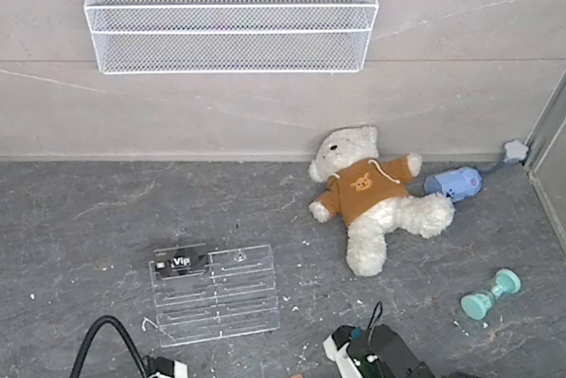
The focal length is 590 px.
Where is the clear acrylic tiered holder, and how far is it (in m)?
(214, 292), 0.969 m
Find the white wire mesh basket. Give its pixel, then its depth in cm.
(173, 10), 92.3 cm
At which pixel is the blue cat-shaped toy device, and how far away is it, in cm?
(460, 185), 113.1 cm
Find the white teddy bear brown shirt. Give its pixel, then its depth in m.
(370, 194), 1.064 m
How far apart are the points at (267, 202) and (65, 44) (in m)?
0.473
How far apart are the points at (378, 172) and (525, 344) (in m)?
0.375
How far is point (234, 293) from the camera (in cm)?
98.3
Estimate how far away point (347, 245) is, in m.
1.052
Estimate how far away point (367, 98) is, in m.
1.164
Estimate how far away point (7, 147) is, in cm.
124.0
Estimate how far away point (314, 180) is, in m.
1.186
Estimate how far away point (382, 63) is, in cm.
107.9
